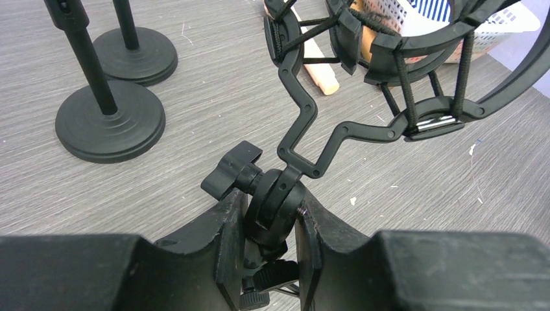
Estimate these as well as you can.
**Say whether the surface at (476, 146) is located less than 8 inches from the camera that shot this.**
no

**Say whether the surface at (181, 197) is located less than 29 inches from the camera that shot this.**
yes

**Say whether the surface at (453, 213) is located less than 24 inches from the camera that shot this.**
yes

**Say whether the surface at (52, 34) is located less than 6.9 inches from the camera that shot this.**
no

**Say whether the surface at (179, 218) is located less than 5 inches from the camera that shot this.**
no

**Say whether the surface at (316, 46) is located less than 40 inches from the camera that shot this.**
yes

